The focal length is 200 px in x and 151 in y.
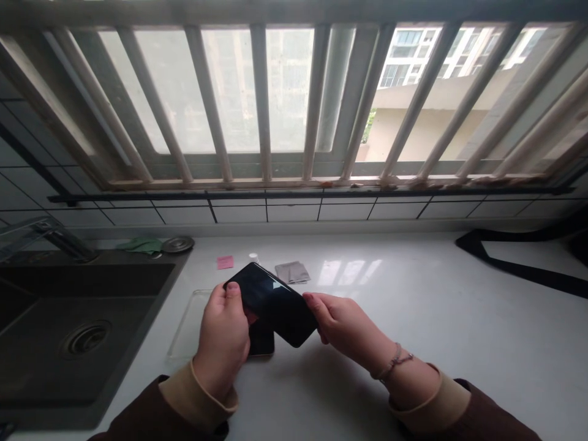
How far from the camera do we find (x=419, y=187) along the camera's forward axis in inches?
21.33

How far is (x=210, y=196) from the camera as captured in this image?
0.50m

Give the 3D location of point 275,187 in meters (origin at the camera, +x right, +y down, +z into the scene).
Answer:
(-0.049, -0.112, 0.501)

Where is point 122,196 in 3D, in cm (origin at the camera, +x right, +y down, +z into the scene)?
(-44.7, -8.2, 47.2)

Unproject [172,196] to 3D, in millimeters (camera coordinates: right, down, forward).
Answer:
(-320, -83, 487)

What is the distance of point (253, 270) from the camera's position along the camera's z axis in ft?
1.13

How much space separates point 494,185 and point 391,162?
0.966 ft

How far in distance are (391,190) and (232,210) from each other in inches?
17.04

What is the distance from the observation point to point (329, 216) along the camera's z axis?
58.9cm

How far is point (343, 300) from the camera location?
0.30 meters

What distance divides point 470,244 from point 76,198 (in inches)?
41.71

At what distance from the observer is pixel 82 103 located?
39.2 centimetres

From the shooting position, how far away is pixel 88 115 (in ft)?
1.33

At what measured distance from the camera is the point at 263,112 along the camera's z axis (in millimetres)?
382

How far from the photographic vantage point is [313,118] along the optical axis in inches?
15.73
